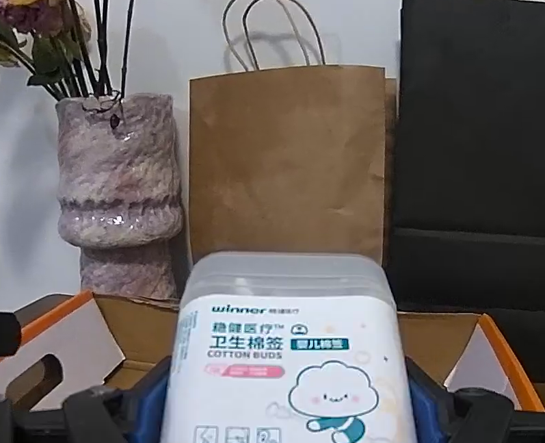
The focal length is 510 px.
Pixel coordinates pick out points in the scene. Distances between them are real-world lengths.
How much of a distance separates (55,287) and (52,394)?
0.370 metres

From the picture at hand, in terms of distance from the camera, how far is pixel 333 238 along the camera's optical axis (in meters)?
0.460

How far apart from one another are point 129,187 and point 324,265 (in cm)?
36.6

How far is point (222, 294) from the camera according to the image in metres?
0.129

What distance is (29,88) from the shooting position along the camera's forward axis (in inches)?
24.52

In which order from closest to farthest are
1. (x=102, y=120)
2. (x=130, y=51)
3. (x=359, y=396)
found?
(x=359, y=396) < (x=102, y=120) < (x=130, y=51)

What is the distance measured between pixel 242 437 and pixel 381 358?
0.037 meters

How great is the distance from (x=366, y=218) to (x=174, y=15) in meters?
0.322

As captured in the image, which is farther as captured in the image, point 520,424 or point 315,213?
point 315,213

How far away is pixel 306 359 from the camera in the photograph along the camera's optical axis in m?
0.111

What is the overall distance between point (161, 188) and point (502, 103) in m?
0.324

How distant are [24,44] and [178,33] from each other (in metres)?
0.181

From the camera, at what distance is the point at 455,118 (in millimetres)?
385

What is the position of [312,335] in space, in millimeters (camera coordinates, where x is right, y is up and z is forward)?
(9, -27, 117)

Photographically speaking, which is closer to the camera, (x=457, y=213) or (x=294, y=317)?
(x=294, y=317)

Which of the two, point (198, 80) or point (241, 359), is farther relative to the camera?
point (198, 80)

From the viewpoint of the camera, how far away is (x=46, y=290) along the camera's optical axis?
2.203 feet

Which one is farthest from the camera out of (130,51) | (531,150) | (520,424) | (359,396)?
(130,51)

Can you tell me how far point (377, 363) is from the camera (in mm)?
110

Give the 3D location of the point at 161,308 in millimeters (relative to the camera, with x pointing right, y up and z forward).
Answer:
(-92, -71, 410)

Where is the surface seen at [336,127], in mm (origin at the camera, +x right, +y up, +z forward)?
(58, 86, 457)

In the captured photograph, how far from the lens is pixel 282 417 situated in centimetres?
10.0

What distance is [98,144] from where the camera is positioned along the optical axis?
1.502 feet
